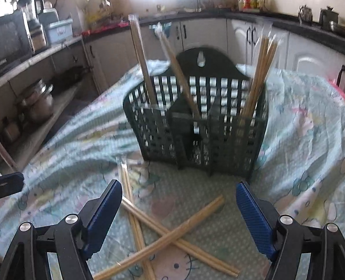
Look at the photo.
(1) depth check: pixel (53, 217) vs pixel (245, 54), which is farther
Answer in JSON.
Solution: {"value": "pixel (245, 54)"}
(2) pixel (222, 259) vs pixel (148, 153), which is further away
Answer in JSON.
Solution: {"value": "pixel (148, 153)"}
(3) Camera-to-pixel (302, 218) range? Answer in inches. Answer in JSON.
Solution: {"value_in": 6.4}
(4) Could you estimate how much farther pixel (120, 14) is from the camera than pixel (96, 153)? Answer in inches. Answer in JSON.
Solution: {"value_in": 46.6}
